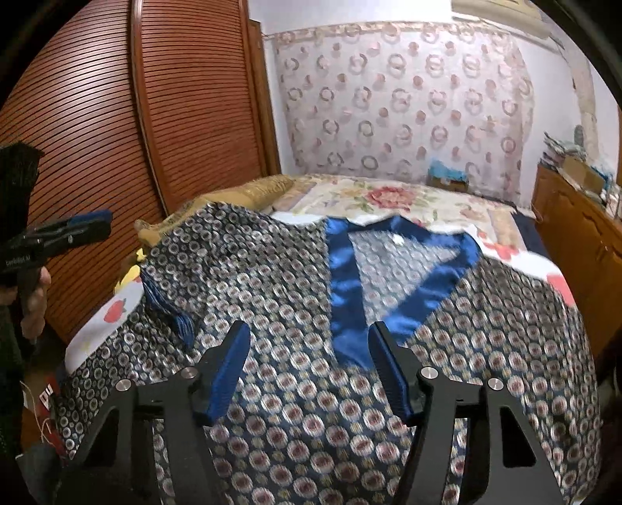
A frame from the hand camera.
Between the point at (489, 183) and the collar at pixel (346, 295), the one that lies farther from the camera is the point at (489, 183).
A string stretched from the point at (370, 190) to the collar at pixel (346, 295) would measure 108.7 cm.
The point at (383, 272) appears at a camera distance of 29.2 cm.
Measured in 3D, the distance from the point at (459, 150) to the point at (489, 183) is 36.1 cm.
